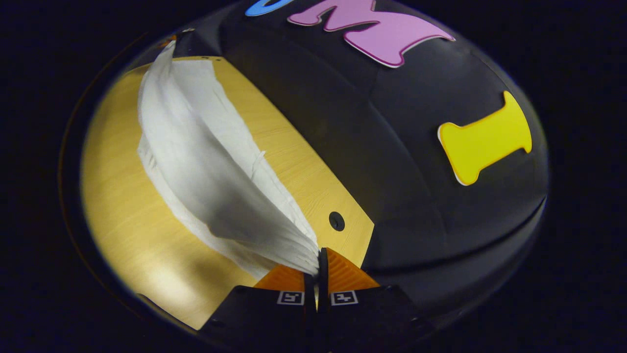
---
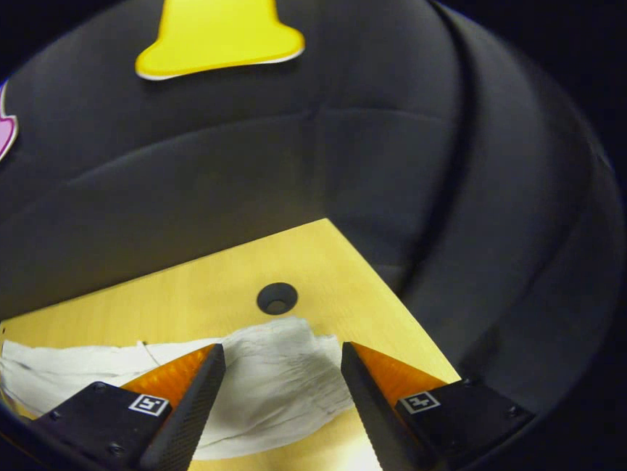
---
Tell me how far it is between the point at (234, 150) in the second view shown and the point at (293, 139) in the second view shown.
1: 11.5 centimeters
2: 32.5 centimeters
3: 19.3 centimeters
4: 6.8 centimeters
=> 4
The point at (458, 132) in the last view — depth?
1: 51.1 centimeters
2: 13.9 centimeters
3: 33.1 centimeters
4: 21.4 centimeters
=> 3
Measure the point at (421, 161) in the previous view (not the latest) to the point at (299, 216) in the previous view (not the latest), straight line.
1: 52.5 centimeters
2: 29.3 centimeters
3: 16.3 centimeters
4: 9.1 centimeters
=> 2
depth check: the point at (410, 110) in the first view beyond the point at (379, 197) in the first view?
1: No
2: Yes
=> 1
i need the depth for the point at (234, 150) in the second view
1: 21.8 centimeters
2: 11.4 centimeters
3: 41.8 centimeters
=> 1
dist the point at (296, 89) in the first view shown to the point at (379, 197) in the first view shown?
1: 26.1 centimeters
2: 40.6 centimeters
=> 2
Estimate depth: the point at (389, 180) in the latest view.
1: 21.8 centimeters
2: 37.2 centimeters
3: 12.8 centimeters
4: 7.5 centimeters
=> 2
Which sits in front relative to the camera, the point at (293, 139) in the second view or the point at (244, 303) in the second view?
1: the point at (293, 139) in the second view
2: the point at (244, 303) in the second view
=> 1
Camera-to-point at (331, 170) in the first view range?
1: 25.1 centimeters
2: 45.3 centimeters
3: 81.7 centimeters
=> 2
